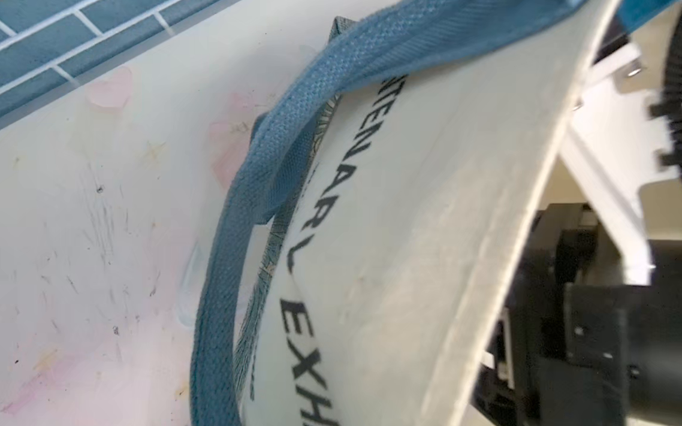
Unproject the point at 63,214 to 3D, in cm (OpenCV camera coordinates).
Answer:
(-27.1, -0.1, 43.8)

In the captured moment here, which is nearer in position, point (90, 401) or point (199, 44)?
point (90, 401)

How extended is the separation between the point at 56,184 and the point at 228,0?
10.19 inches

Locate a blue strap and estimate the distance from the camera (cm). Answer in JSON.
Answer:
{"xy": [386, 41], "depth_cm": 12.9}

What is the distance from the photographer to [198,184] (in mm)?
419

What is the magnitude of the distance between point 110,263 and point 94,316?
0.148 feet

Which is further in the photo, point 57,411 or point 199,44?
point 199,44

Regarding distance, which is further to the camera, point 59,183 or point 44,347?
point 59,183

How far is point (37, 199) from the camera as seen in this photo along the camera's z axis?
0.45m

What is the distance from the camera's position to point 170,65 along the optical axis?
463mm

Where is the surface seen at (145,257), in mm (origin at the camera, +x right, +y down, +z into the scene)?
(-179, 38, 407)

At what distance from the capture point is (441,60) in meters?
0.12

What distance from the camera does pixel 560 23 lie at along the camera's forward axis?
0.09 m

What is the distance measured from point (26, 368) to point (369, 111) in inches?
16.18

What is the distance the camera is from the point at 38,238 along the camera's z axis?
43.5 cm

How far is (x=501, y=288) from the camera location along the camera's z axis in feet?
0.24

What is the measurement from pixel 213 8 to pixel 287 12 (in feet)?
0.30

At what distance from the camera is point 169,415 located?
0.36 metres
